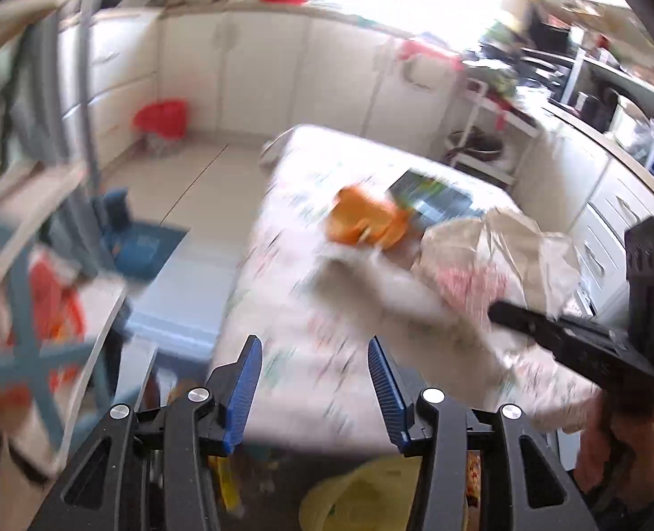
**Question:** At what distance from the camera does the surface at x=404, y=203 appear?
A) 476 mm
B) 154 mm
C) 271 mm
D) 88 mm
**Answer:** C)

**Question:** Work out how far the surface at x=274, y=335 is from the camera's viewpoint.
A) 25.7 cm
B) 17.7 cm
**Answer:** B)

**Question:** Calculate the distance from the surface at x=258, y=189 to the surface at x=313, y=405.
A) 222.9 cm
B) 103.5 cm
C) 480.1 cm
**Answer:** B)

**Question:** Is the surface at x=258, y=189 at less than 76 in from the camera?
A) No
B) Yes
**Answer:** B)

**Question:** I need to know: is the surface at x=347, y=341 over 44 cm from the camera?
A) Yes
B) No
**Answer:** B)

